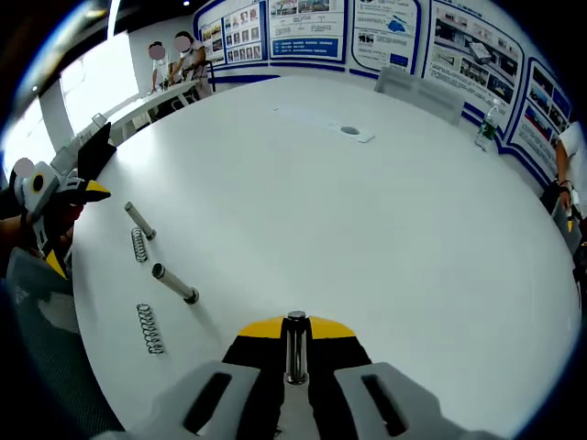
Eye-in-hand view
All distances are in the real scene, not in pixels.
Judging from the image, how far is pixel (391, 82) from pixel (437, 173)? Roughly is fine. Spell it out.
sixty-nine centimetres
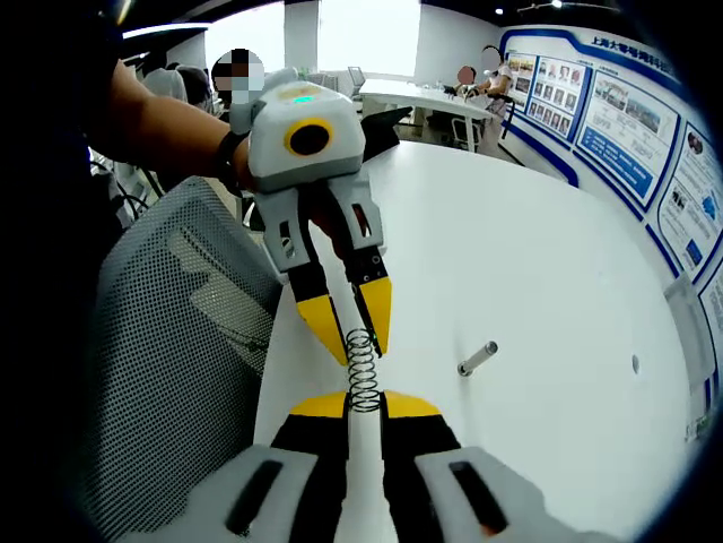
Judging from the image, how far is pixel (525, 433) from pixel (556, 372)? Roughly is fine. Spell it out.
nine centimetres
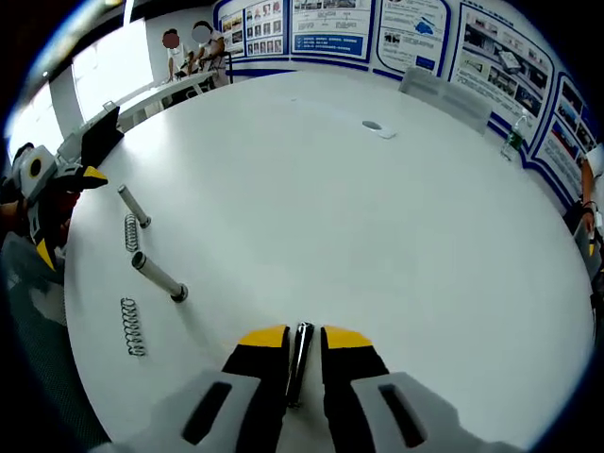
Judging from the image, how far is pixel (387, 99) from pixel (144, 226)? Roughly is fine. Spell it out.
seventy centimetres
